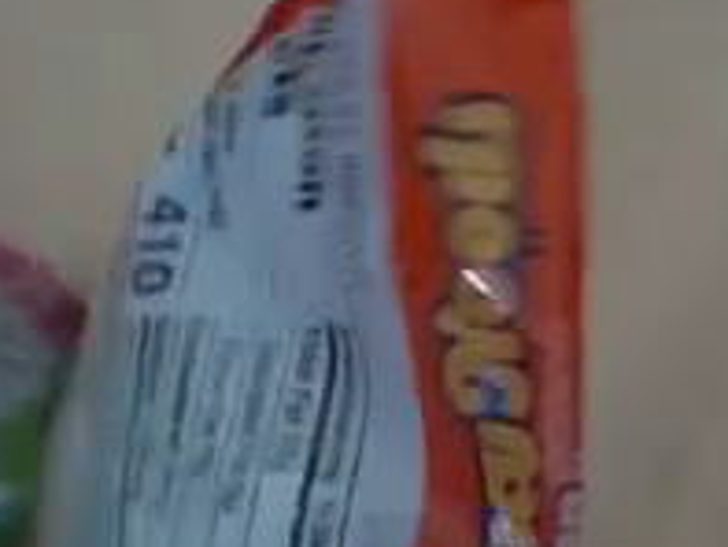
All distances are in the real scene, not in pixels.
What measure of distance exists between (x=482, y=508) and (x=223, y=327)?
0.122 feet

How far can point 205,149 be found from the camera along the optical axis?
5.65 inches

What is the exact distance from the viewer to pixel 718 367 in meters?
0.279

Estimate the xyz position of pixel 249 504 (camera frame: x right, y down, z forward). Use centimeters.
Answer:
(-1.2, 2.5, 13.0)

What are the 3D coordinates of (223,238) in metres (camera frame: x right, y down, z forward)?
(-0.016, -0.004, 0.139)

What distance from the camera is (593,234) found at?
0.275m

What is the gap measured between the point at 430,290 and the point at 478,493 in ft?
0.073

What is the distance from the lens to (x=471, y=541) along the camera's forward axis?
0.119m

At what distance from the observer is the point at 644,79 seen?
0.289m

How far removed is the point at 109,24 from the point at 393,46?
127 millimetres

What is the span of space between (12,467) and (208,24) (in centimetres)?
10.2

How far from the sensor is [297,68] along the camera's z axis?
0.459ft

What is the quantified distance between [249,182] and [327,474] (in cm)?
3.5

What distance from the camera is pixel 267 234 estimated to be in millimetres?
137

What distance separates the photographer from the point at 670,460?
0.270 metres

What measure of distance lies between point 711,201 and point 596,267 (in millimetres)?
37

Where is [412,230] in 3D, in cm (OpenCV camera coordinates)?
(0.5, -0.4, 13.0)

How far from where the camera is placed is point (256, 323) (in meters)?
0.135
